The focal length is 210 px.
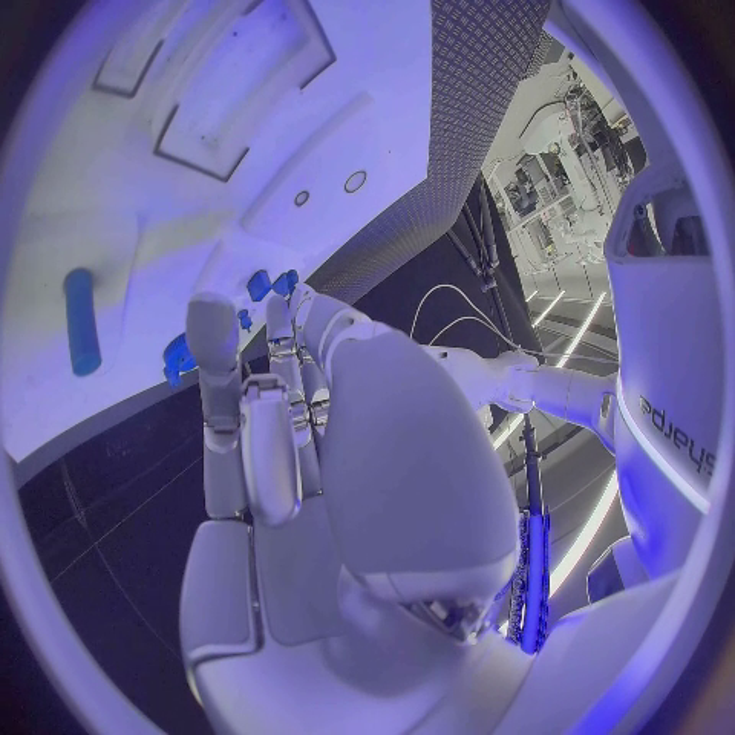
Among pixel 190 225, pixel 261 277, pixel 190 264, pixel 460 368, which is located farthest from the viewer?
pixel 460 368

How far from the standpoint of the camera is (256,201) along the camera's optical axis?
11.2 centimetres

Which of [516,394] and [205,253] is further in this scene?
[516,394]

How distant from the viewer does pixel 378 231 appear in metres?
0.30

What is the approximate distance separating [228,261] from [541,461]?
0.84m

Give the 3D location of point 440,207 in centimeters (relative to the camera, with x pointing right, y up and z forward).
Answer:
(15.5, 24.7, 33.9)

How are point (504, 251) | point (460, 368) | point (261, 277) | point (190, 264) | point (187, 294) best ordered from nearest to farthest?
point (190, 264), point (187, 294), point (261, 277), point (460, 368), point (504, 251)

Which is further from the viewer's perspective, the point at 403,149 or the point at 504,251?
the point at 504,251

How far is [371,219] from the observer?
0.793 feet

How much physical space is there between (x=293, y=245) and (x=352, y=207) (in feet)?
0.23

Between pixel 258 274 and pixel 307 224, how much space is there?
6.1cm

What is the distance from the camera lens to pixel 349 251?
310 mm

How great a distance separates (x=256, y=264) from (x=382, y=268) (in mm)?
406

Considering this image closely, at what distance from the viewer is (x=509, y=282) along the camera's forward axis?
3.763 ft

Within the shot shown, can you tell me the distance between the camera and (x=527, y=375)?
1.251ft

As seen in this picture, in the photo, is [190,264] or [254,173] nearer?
[254,173]

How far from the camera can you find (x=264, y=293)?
0.618 ft

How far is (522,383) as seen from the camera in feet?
1.26

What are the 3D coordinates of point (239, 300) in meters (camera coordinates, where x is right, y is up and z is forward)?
(-0.132, 0.058, 0.201)

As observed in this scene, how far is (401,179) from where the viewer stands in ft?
0.63

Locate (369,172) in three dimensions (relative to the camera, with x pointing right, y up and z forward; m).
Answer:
(0.009, 0.139, 0.154)

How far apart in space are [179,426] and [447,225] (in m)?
1.01

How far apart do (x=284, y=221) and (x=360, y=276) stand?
0.34 m
